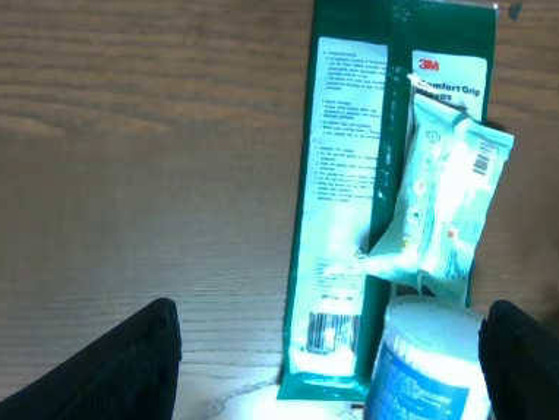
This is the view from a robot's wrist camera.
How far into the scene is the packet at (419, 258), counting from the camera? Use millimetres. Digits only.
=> 319
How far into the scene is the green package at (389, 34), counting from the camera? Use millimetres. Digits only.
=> 351
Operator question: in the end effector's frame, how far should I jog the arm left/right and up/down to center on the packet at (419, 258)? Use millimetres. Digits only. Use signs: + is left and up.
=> -63, -129
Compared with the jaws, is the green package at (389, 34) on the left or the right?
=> right
